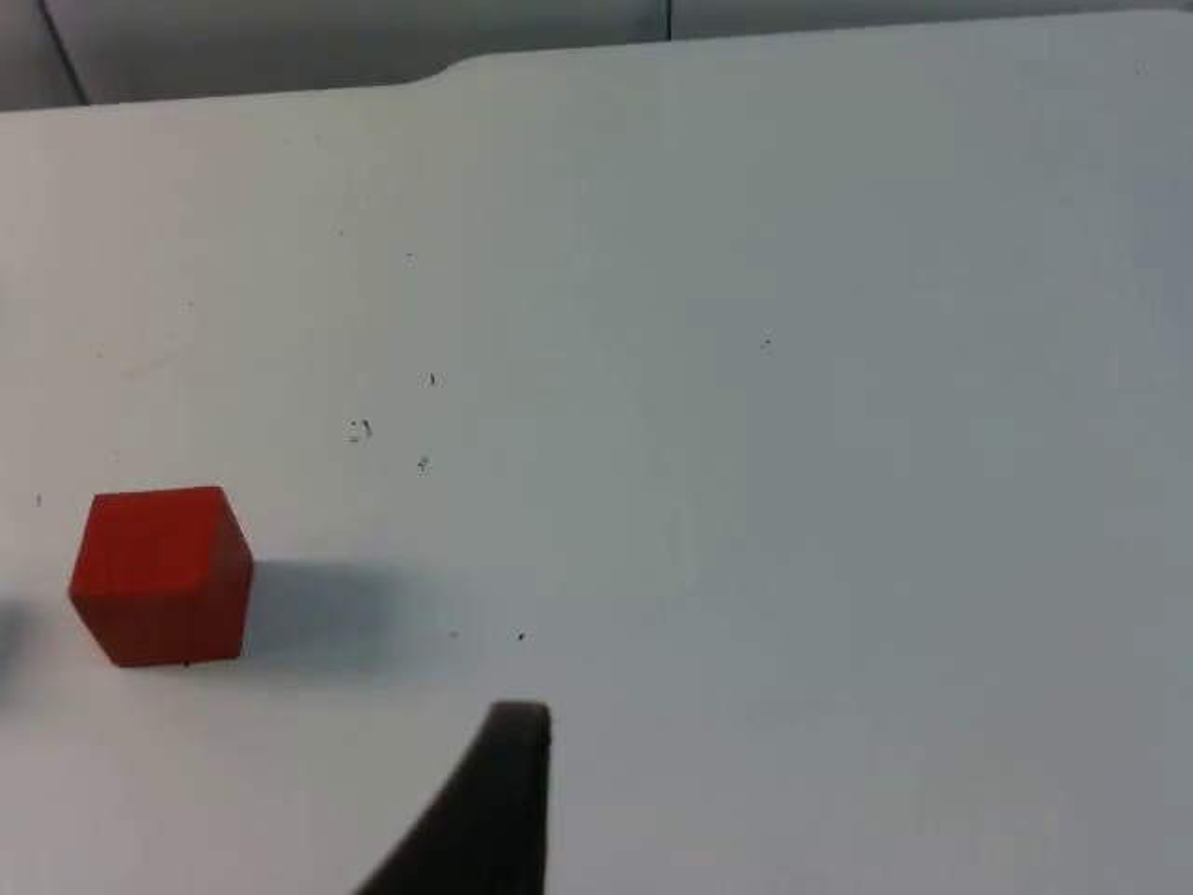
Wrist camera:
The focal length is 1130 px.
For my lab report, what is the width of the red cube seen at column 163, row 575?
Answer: I'd say 2.8 inches.
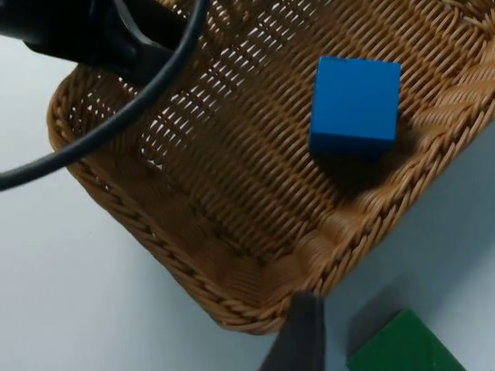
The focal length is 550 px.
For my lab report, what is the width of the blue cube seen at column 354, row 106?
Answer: I'd say 2.0 inches.
